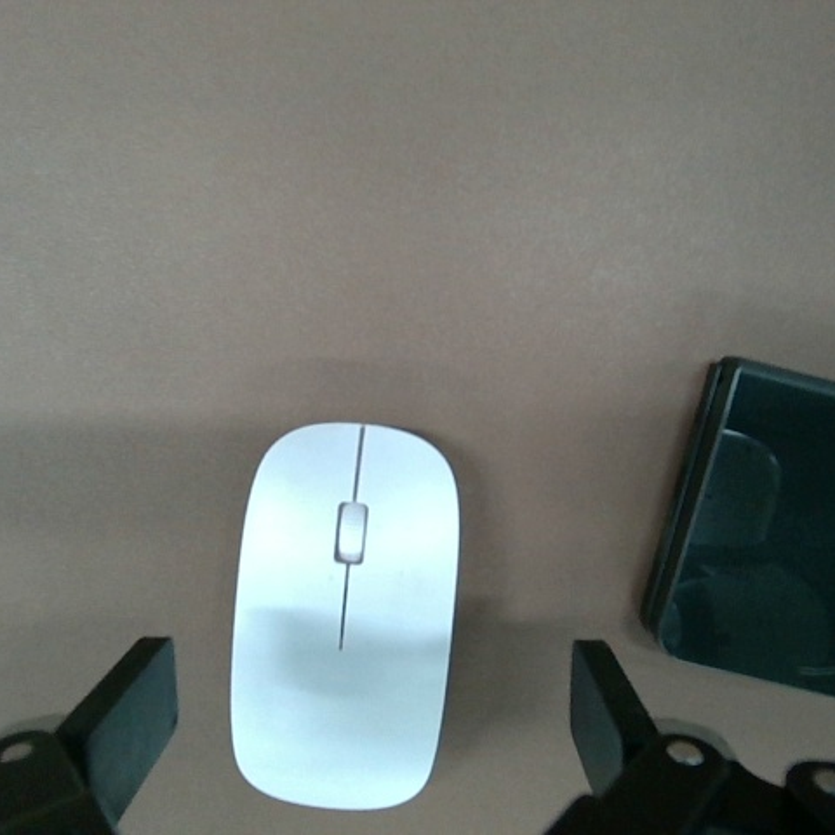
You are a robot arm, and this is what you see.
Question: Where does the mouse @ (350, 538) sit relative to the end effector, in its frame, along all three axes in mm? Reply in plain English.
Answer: Head 6mm to the left, 33mm up and 10mm forward.

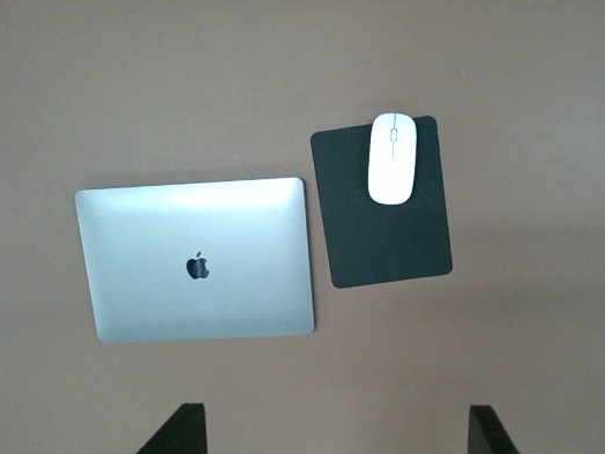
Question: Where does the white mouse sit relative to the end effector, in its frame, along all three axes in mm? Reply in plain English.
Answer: Head 44mm to the right, 172mm up and 401mm forward.

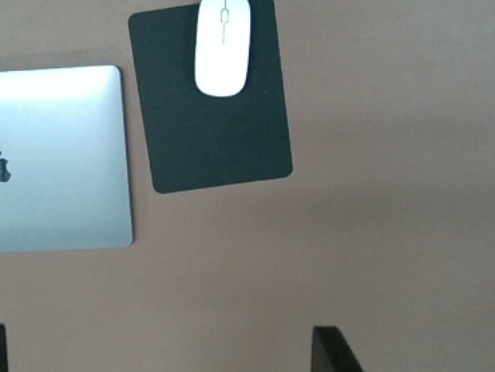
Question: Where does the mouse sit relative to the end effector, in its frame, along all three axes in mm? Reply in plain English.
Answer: Head 42mm to the right, 128mm up and 408mm forward.

